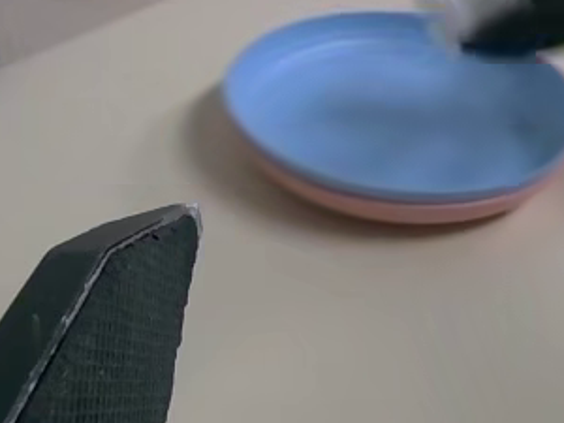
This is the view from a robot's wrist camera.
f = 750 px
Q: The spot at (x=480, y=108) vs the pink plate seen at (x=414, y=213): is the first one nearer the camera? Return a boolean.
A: false
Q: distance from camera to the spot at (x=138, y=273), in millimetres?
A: I'd estimate 85 mm.
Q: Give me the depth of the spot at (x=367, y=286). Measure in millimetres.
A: The spot at (x=367, y=286) sits about 316 mm away.
